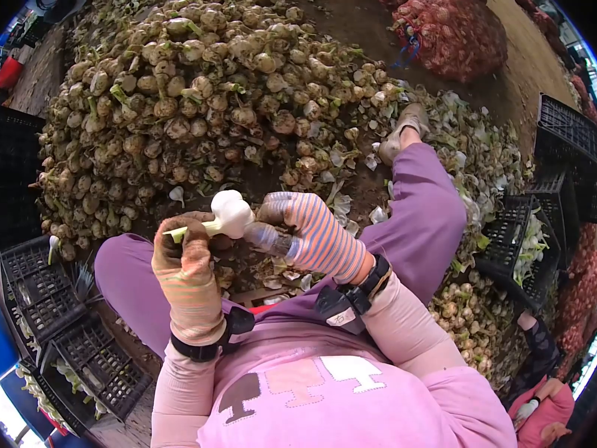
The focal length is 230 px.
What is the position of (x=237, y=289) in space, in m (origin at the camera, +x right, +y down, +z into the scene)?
(-0.169, 0.180, 0.605)

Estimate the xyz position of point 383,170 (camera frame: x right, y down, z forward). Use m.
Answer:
(0.249, -0.158, 0.625)

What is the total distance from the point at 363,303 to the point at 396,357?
13.0 centimetres

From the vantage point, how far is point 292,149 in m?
0.556

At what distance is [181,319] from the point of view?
19.5cm

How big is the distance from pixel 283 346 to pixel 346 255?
148 millimetres

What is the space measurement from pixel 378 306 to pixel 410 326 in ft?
0.191

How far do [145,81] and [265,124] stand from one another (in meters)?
0.305

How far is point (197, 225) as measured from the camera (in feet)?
0.640

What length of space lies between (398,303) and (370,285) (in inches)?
2.08

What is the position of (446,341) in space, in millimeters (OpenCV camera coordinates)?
(200, 154, 231)

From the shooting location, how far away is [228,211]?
21.1 centimetres

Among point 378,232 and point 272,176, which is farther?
point 272,176

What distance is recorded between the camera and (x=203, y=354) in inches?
8.13

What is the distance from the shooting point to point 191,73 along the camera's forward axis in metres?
0.382

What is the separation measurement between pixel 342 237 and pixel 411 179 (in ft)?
0.778

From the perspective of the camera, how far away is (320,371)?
0.211 metres

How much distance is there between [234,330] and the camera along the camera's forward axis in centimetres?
24.0

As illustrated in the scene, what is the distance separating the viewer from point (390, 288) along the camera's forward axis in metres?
0.239

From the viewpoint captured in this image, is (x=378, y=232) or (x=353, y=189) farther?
(x=353, y=189)
